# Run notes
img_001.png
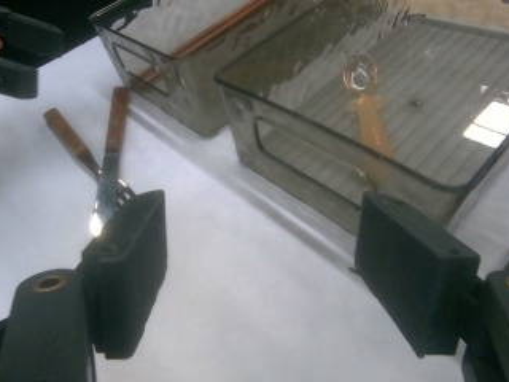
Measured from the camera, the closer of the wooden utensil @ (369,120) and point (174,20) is the wooden utensil @ (369,120).
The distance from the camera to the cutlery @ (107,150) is 11.5 inches.
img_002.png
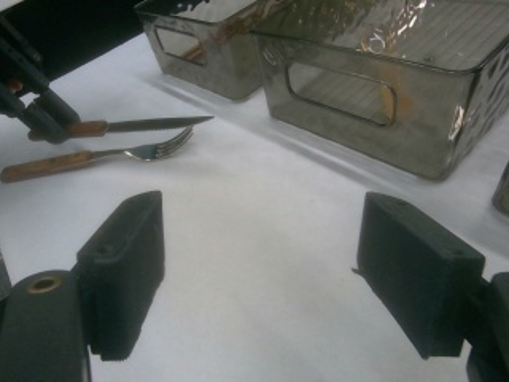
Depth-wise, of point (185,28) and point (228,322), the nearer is point (228,322).
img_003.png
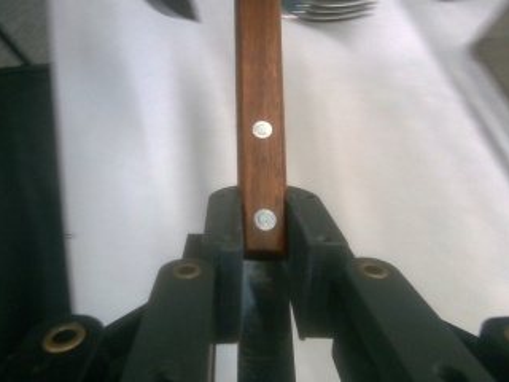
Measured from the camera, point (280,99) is 3.6 inches away.
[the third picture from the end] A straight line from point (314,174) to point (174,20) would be 10.9 inches long.
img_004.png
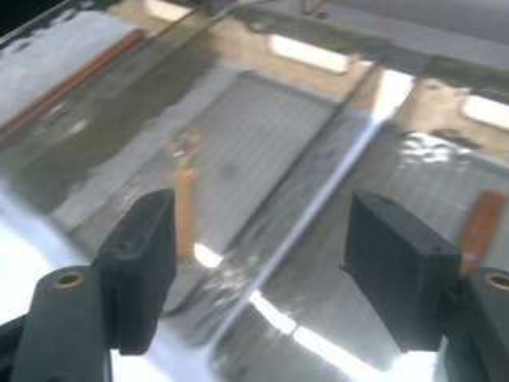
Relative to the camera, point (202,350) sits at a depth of 8.8 inches.
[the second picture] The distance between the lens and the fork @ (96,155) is 12.1 inches.
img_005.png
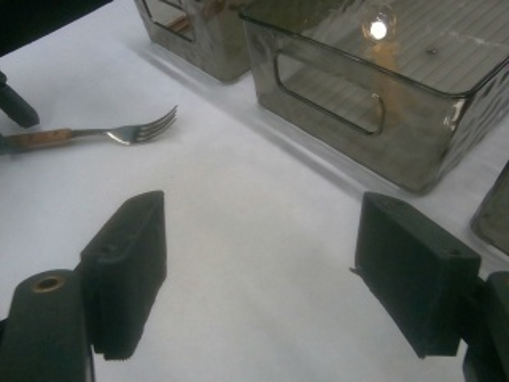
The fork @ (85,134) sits 11.6 inches from the camera.
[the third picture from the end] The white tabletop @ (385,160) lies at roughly 7.2 inches from the camera.
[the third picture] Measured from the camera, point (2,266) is 6.7 inches away.
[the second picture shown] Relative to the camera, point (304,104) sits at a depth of 10.3 inches.
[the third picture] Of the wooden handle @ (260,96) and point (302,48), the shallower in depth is the wooden handle @ (260,96).
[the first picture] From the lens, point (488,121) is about 10.3 inches away.
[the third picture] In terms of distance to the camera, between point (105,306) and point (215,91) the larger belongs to point (215,91).
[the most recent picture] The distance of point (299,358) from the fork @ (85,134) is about 9.8 inches.
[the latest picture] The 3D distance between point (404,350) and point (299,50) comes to 6.7 inches.
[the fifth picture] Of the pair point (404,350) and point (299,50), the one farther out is point (299,50).
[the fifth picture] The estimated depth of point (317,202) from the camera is 8.9 inches.
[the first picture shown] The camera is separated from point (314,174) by 8.2 inches.
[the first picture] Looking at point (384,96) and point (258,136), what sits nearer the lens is point (258,136).
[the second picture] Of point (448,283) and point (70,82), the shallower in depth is point (448,283).
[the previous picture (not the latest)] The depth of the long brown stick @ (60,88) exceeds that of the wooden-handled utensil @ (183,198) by 4.2 inches.
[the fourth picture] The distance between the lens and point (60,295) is 2.3 inches.
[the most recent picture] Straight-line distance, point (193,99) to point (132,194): 4.3 inches.
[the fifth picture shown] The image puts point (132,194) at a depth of 9.9 inches.
